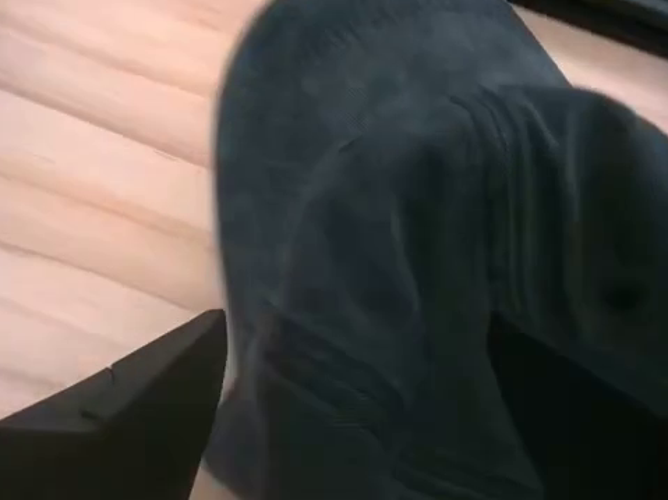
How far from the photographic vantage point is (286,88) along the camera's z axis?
16.6cm

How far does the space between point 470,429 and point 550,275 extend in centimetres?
5.4

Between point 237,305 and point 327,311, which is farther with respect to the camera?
point 237,305

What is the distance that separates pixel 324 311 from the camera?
0.136 m

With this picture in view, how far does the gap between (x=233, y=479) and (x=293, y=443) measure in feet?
0.079

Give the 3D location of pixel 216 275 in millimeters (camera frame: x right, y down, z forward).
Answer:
(-42, 9, 162)

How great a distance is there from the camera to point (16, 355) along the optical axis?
0.472 ft

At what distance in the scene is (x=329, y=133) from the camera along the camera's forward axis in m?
0.161

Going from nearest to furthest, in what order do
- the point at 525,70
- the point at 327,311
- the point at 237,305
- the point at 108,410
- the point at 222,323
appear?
the point at 108,410
the point at 222,323
the point at 327,311
the point at 237,305
the point at 525,70

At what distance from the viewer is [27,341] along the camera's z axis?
0.146m

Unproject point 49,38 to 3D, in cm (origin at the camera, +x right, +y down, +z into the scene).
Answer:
(-12.1, -9.0, 18.6)

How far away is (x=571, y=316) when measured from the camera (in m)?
0.145

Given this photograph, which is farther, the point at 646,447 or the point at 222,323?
the point at 222,323

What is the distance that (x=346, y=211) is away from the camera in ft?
0.457

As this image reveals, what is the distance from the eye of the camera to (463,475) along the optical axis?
138 mm

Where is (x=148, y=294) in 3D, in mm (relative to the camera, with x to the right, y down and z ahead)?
(-65, 16, 156)

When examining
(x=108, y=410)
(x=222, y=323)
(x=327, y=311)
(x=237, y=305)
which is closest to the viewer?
(x=108, y=410)

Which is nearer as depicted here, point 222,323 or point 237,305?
point 222,323

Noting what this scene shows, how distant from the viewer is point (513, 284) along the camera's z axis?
0.465 feet

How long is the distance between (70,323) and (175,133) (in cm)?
8.2

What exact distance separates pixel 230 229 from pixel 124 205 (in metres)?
0.042
